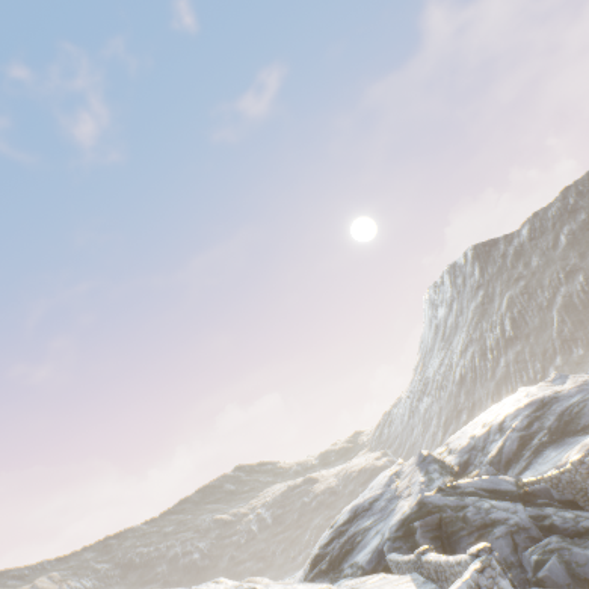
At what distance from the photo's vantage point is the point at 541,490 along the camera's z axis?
26034mm

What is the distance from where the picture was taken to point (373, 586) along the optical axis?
2271cm

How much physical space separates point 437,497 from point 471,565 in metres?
11.4

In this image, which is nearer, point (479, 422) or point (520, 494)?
point (520, 494)

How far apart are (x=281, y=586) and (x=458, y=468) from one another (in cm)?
1513

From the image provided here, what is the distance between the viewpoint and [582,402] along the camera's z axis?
118 feet

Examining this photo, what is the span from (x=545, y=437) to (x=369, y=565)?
14.5 m

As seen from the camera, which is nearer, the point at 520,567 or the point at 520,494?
the point at 520,567

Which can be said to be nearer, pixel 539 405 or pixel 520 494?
pixel 520 494

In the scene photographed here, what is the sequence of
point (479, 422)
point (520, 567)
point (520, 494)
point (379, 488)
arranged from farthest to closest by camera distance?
point (479, 422)
point (379, 488)
point (520, 494)
point (520, 567)

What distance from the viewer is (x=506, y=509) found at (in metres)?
24.7

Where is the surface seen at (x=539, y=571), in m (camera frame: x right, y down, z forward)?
(9.60, 11.20, 22.11)

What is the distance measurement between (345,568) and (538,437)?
14842 mm

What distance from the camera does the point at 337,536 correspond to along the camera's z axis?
3411cm

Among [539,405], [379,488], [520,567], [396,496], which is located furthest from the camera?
[539,405]

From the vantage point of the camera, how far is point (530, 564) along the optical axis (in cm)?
2253

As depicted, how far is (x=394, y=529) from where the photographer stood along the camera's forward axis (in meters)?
27.3

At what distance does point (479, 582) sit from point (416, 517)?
40.4 ft

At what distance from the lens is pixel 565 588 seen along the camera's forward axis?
21252mm

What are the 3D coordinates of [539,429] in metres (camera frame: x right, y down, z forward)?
(15.46, 8.71, 35.04)

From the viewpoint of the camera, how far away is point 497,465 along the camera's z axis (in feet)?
111

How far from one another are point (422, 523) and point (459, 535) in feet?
5.47

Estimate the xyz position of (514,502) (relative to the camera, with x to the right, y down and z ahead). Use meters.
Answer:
(10.17, 9.93, 25.83)
